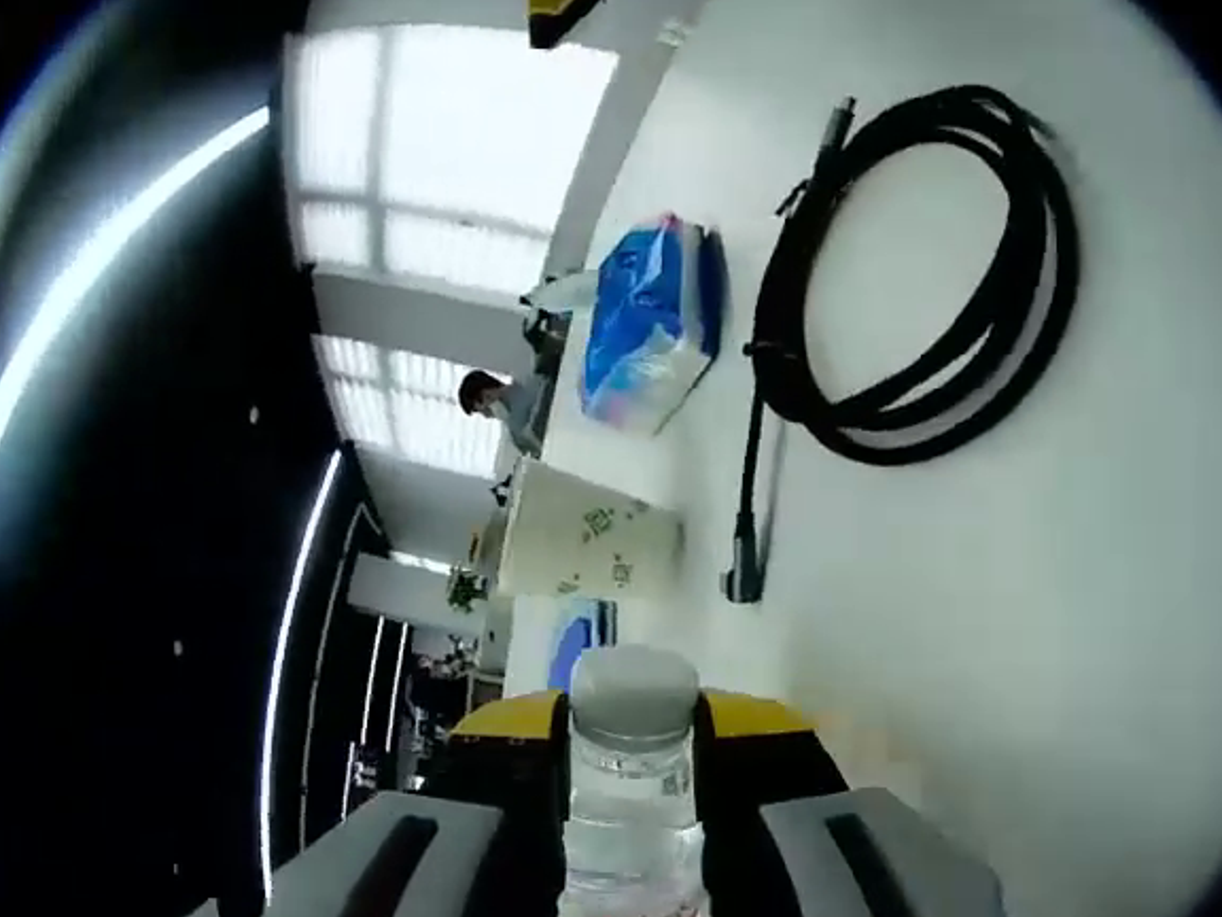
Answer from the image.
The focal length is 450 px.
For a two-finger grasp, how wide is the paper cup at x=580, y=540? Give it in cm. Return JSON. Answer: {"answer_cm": 5.4}
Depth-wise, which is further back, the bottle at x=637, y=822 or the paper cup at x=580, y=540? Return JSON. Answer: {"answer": "paper cup"}
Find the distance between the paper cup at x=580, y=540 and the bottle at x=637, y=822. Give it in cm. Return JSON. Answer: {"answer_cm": 12.7}
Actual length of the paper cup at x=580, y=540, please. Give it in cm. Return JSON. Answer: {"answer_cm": 8.5}
